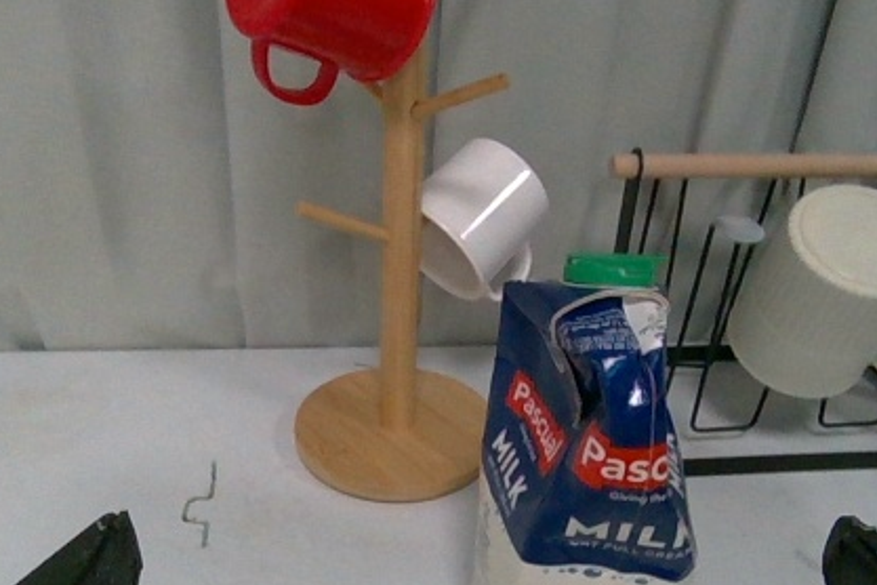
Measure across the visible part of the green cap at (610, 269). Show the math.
Real size: about 3.0 cm
Opposite edges: (564, 268), (655, 271)
Size in the image = sqrt((655 - 564)^2 + (271 - 268)^2) = 91 px
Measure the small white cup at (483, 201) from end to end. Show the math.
Real size: about 9.0 cm
Opposite edges: (458, 297), (499, 143)
Size in the image = sqrt((499 - 458)^2 + (297 - 143)^2) = 159 px
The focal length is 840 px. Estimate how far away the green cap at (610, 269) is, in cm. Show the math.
Depth = focal length * real size / size in the image = 840 * 3.0 / 91 = 27.7 cm
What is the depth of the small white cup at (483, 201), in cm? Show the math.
Depth = focal length * real size / size in the image = 840 * 9.0 / 159 = 47.5 cm
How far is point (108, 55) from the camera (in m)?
0.472
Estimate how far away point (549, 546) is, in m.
0.281
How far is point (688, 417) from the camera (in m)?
0.545
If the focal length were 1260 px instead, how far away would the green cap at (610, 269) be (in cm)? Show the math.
Depth = focal length * real size / size in the image = 1260 * 3.0 / 91 = 41.5 cm
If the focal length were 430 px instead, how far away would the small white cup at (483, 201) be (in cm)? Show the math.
Depth = focal length * real size / size in the image = 430 * 9.0 / 159 = 24.3 cm
